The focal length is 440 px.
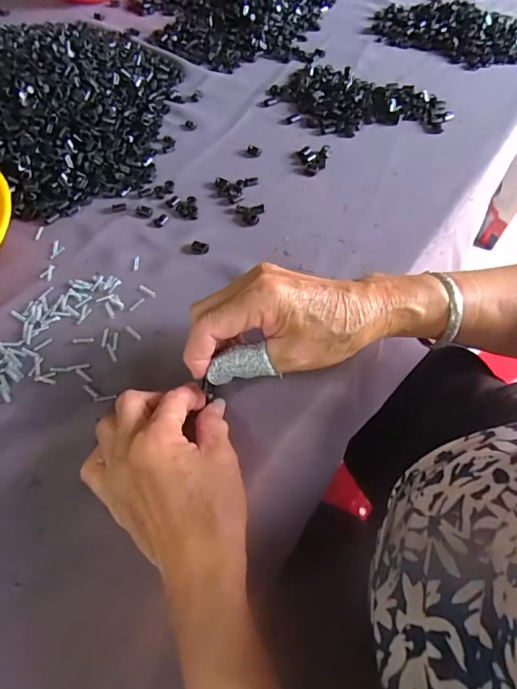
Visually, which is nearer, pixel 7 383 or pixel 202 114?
pixel 7 383

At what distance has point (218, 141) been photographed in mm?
497

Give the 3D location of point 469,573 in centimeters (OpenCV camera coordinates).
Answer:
(12.5, 13.5, 27.8)

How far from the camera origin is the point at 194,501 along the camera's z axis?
24.8cm

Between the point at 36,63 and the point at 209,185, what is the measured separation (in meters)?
0.238

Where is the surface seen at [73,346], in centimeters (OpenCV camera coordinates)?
(-14.9, 0.1, 35.6)

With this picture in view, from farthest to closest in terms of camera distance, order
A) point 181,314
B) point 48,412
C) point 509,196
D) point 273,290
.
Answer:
point 509,196
point 181,314
point 48,412
point 273,290

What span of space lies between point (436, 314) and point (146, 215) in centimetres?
28.8

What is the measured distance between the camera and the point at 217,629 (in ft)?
0.745

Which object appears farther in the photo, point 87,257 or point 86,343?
point 87,257

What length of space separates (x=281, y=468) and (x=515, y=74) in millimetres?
657

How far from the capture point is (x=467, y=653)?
0.846 ft

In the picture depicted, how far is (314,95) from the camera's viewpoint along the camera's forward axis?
534mm

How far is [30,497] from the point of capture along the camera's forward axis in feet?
0.973

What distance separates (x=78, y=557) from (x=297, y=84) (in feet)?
1.833

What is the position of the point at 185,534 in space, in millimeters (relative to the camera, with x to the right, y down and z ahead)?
(-39, 100, 243)

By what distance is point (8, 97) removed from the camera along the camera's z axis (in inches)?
17.23

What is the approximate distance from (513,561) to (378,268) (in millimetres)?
249

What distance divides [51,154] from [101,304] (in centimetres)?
19.4

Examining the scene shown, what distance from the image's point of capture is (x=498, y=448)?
342 mm

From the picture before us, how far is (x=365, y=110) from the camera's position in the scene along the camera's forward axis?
52.1 cm

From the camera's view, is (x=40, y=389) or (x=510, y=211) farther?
(x=510, y=211)

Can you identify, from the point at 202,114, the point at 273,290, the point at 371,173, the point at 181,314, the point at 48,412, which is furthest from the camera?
the point at 202,114
